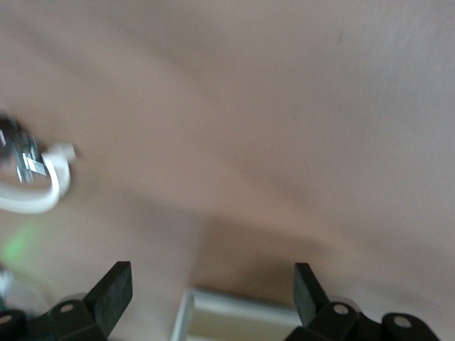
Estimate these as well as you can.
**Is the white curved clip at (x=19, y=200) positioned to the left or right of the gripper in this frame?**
left

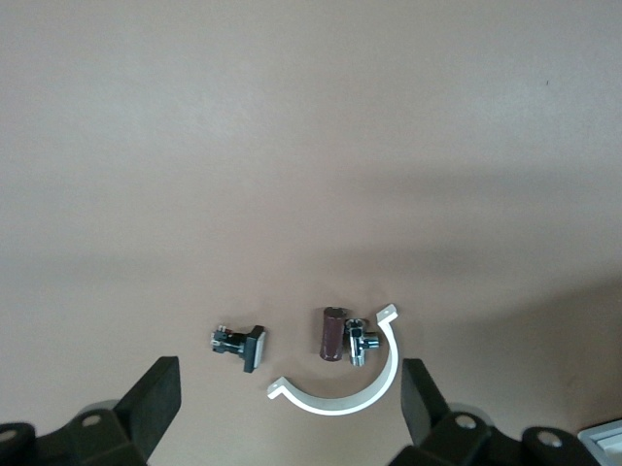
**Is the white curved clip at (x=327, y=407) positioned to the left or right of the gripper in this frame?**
right

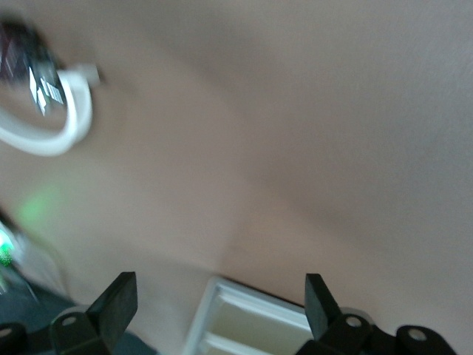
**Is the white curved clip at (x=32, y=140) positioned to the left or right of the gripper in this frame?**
left

